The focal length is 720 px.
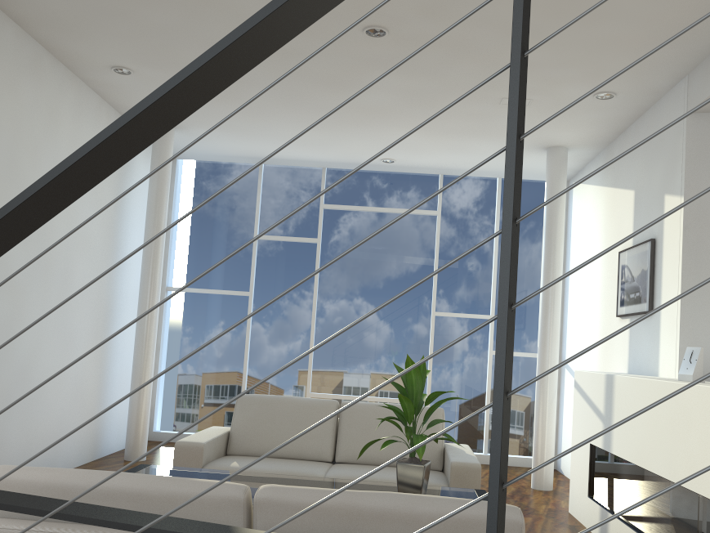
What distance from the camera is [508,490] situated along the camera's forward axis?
480 cm

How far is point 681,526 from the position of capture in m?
2.72

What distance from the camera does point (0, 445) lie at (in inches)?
148

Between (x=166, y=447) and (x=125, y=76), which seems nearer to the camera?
(x=125, y=76)

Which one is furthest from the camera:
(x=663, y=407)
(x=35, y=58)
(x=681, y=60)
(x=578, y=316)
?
(x=578, y=316)

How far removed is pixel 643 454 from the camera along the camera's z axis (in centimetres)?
312

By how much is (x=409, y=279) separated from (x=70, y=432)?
553 centimetres

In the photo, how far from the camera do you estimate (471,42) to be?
11.6 ft

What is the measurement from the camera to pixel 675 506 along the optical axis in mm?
2798

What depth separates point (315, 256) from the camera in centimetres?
621

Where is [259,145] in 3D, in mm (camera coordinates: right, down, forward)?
(-742, -942, 5676)

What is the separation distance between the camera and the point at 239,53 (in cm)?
65

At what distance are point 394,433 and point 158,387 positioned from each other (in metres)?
2.69

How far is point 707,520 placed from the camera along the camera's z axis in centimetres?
248

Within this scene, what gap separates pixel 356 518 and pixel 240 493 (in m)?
0.27

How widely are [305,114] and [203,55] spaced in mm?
4268

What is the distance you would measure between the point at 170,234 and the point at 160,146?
114cm

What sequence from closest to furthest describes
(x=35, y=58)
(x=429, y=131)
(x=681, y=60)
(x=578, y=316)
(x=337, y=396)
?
1. (x=681, y=60)
2. (x=35, y=58)
3. (x=429, y=131)
4. (x=578, y=316)
5. (x=337, y=396)

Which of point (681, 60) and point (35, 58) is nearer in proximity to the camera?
point (681, 60)

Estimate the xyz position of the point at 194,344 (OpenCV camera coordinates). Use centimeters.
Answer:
(-137, 66, 617)

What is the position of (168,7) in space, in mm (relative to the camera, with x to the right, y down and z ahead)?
(-862, -1197, 3410)

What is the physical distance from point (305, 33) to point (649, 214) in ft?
7.15

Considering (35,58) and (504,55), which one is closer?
(504,55)
